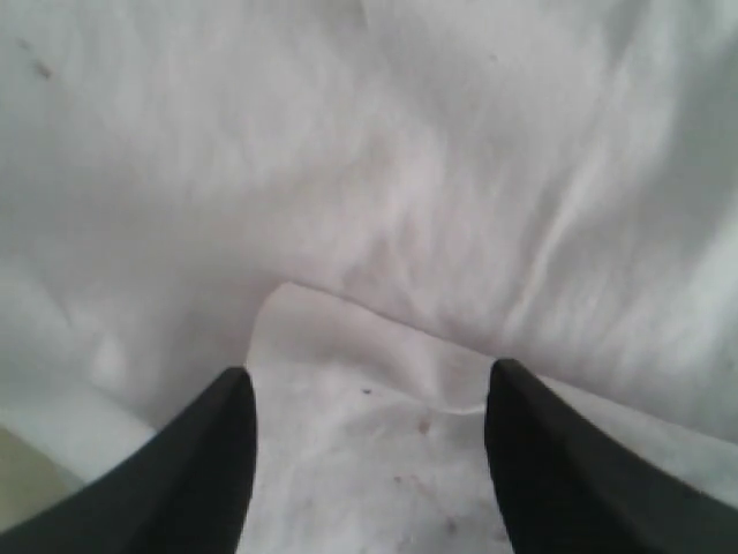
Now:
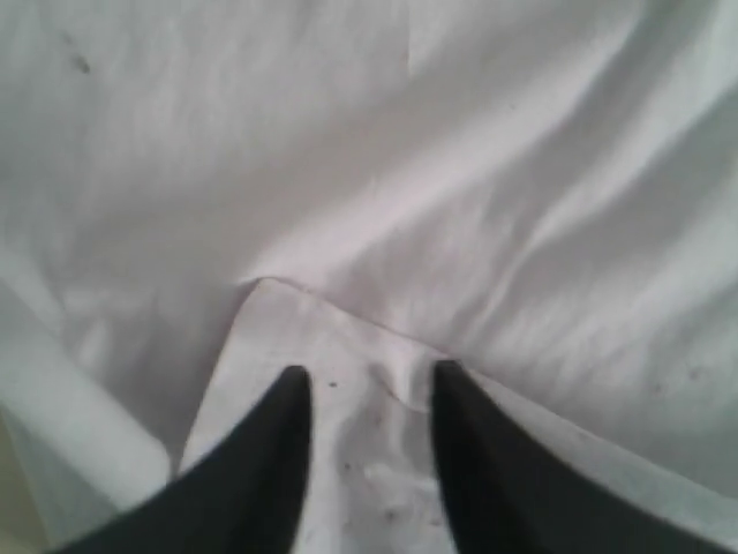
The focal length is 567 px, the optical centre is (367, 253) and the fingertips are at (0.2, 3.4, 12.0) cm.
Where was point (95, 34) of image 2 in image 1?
[48, 37]
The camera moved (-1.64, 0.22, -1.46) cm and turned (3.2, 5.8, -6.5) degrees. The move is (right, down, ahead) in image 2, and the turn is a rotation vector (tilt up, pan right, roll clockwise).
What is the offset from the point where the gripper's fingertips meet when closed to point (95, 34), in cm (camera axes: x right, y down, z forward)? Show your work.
Same point in image 1: (48, 37)
Lens distortion: small
Corrected for the turn = (48, 37) rotated by (-3.2, -5.8, 6.5) degrees = (3, 21)
Disparity in x = 3 - 95 = -92 px
Pixels from centre = 3 - 367 = -364 px
Depth = (focal length * move right - pixels from centre * move ahead) / disparity = (567 * (-1.64) - (-364) * (-1.46)) / (-92) = (-929.88 - 531.44) / (-92) = -1461.32 / (-92) = 15.9 cm
Right of the camera = (x - centre x) * depth / focal length = (95 - 367) * 15.9 / 567 = -7.6 cm
Down from the camera = (y - centre y) * depth / focal length = (34 - 253) * 15.9 / 567 = -6.1 cm
From the fingertips = (right, down, depth) - fingertips = (-7.6, -6.1, 15.9) - (0.2, 3.4, 12.0) = (-7.8, -9.5, 3.9) cm
Between the fingers? no
